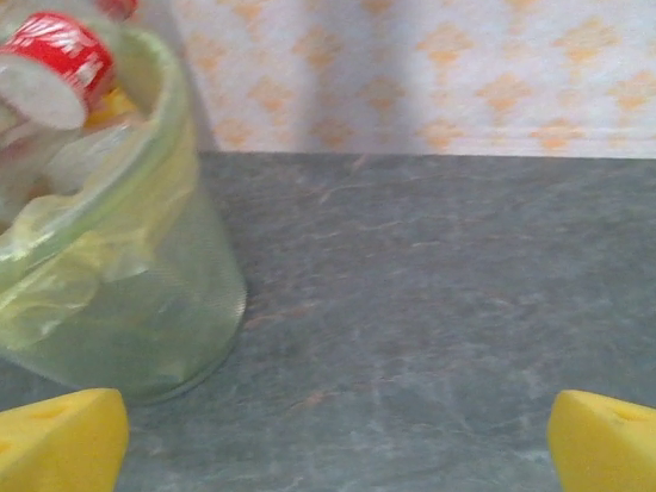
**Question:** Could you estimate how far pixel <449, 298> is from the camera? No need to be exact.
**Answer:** About 0.50 m.

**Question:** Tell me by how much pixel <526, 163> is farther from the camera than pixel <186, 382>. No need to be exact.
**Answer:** About 0.12 m.

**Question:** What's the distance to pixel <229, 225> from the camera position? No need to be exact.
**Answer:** About 0.60 m.

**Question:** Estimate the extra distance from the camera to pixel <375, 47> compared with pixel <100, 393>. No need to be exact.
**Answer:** About 0.43 m.

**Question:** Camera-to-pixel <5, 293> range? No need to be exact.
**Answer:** About 0.26 m.

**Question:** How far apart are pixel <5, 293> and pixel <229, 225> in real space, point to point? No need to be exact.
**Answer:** About 0.35 m.

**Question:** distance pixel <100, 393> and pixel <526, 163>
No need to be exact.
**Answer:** About 0.60 m.

